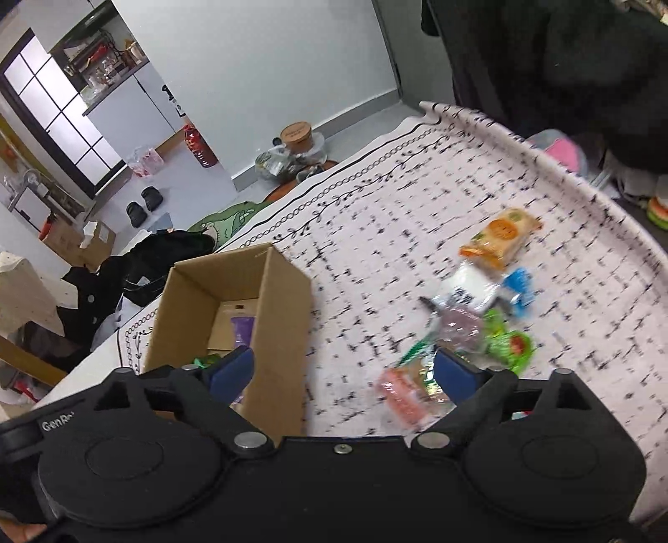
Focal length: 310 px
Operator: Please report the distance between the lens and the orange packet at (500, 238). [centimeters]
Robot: about 27.7 cm
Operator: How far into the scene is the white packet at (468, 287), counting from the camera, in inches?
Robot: about 11.3 in
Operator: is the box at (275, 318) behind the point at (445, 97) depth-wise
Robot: no
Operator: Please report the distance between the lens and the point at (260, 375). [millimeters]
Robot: about 243 mm
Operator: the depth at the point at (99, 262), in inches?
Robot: about 57.5 in
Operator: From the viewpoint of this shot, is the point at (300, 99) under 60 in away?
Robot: yes
